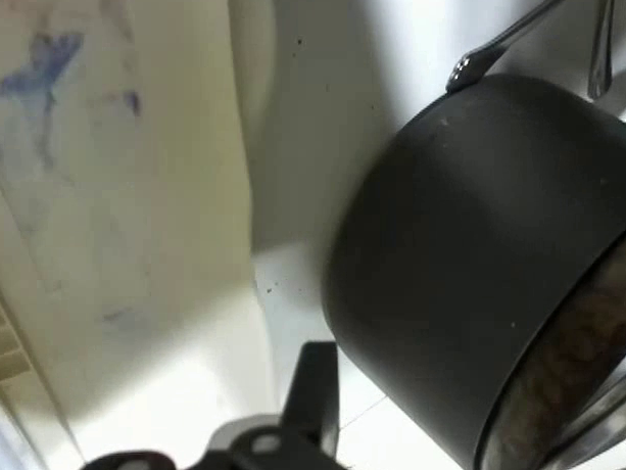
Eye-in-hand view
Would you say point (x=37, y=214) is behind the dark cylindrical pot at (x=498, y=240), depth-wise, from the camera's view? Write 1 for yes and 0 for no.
0
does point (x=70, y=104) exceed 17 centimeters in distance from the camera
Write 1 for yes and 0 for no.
1
